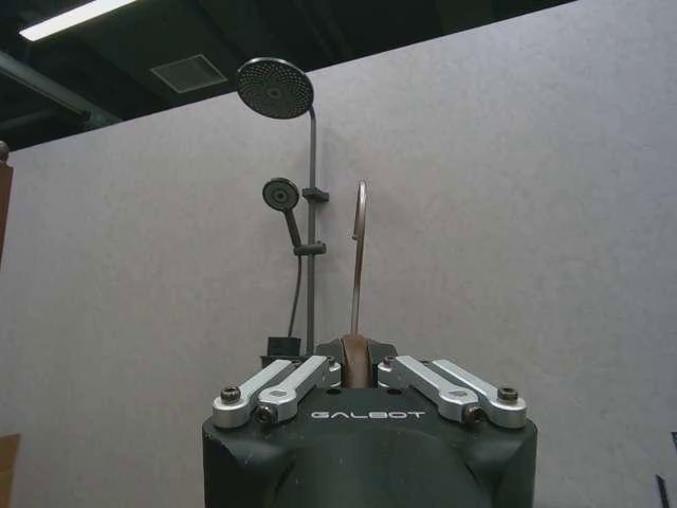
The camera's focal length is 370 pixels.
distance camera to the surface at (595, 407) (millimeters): 917
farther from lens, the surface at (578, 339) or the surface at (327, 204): surface at (327, 204)
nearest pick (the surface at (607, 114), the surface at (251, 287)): surface at (607, 114)
